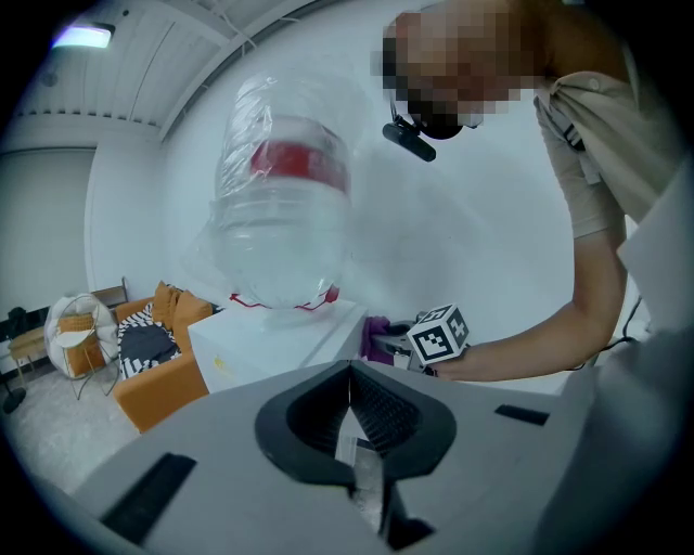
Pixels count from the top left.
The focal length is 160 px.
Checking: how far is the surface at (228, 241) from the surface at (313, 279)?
13.5 centimetres
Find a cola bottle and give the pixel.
I don't see any cola bottle in this image.
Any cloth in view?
yes
